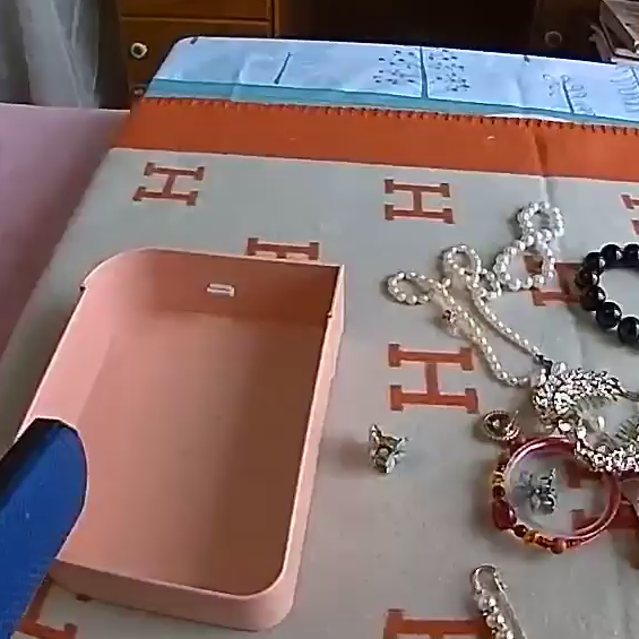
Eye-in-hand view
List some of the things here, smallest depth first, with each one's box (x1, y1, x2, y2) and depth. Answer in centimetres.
- red beaded bracelet: [490, 435, 623, 554]; 29.0 cm
- pink plastic tray: [29, 249, 342, 630]; 34.5 cm
- white pearl necklace: [385, 201, 564, 388]; 40.9 cm

